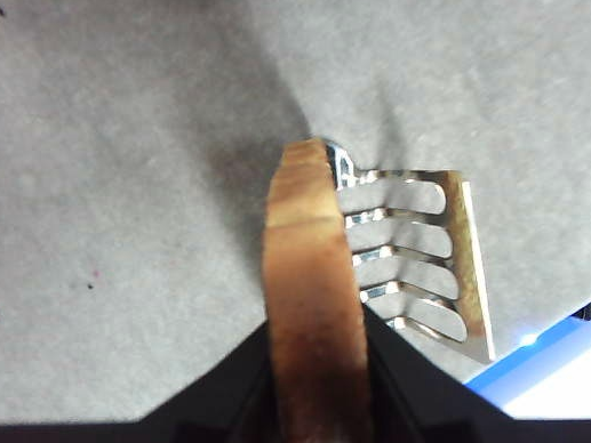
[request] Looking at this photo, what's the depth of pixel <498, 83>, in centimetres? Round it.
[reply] 26
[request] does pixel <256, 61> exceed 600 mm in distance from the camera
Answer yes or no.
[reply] no
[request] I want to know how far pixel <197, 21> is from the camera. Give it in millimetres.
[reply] 223
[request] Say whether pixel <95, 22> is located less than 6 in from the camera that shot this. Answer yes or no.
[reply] no
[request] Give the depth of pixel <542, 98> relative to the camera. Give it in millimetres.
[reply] 261
